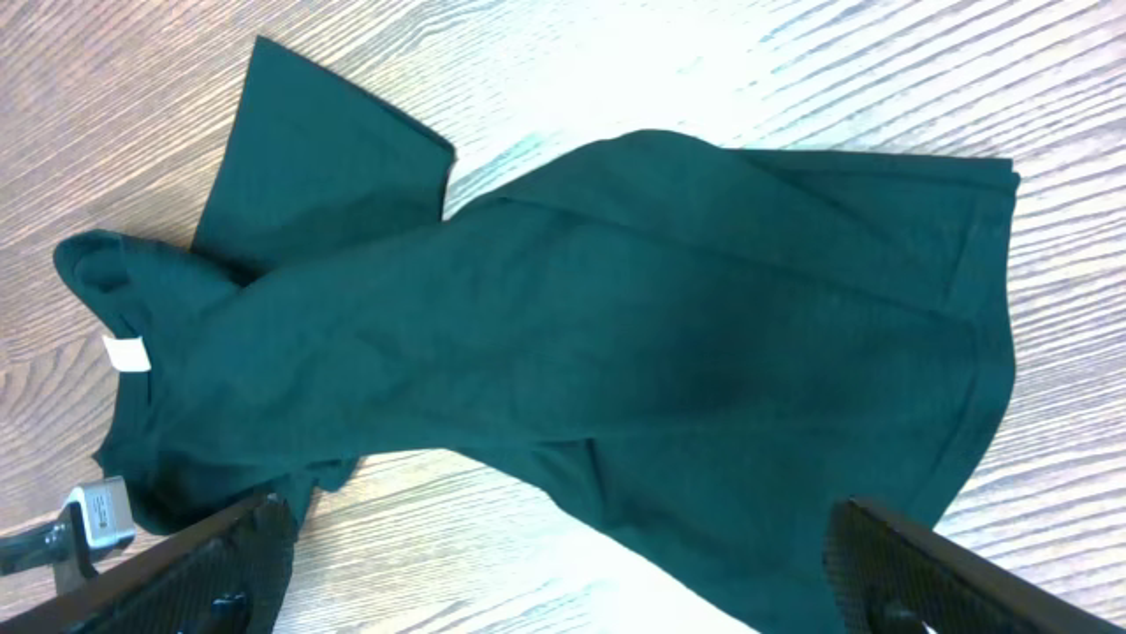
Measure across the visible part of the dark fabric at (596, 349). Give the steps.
Real span ≈ 60.7 cm
Edges: (57, 261), (1001, 415)
Span in the image = √((1001 - 57)² + (415 - 261)²) = 956 px
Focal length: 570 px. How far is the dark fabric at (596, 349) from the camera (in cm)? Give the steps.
Depth = focal length · real span / span in the image = 570 · 60.7 / 956 = 36.2 cm
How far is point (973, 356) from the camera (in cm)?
31.4
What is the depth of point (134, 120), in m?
0.41
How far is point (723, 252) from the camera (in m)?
0.34
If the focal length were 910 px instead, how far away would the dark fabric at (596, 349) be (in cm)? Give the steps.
Depth = focal length · real span / span in the image = 910 · 60.7 / 956 = 57.8 cm
